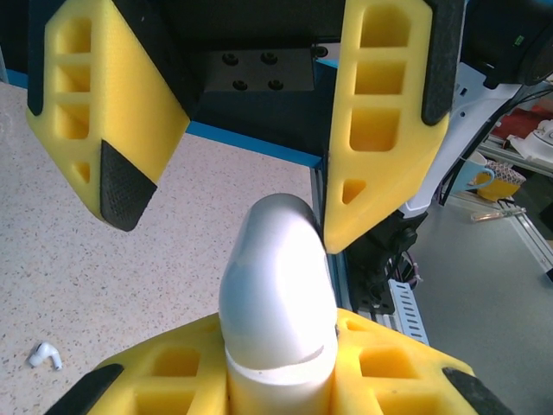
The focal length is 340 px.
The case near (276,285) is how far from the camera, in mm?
60 mm.
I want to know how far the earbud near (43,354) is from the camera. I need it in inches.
It's roughly 13.2 in from the lens.
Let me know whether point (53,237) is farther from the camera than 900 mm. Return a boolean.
False
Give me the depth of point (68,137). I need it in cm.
It's roughly 9.5 cm from the lens.
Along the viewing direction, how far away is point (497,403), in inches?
Around 2.1 in.
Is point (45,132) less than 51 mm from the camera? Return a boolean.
False
